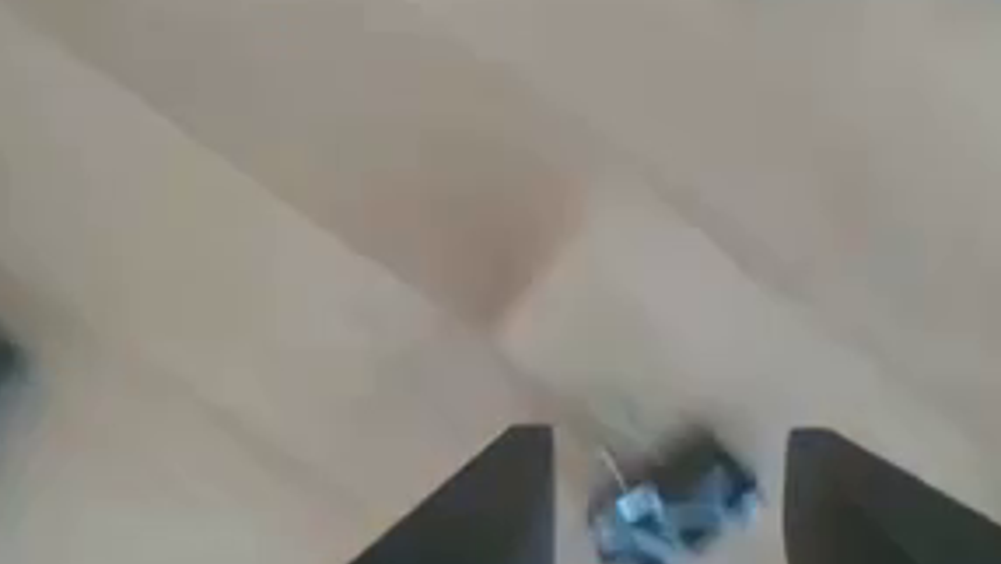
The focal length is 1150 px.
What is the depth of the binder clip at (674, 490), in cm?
25.1
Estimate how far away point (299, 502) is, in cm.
25.3
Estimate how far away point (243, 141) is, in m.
0.23
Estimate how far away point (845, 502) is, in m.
0.09
